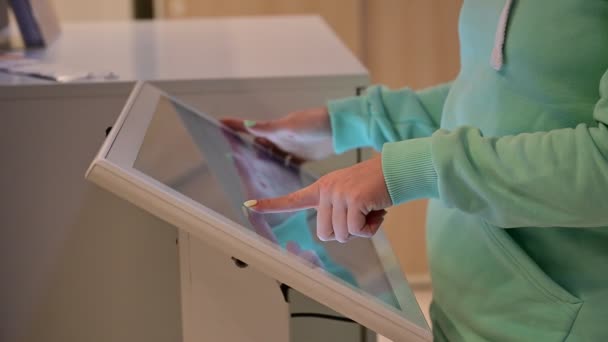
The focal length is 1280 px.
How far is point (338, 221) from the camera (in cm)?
153.1
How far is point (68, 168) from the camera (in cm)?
212.7
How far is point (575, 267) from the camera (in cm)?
158.5
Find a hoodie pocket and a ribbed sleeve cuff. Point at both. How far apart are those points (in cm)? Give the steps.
Hoodie pocket: pixel (528, 268), depth ≈ 158.9 cm
Ribbed sleeve cuff: pixel (409, 170), depth ≈ 151.2 cm
Gap across the image ≈ 19.7 cm
Depth gap = 158.9 - 151.2 = 7.7 cm
Distance = √(gap across the image² + depth gap²) = √(19.7² + 7.7²) = 21.2 cm
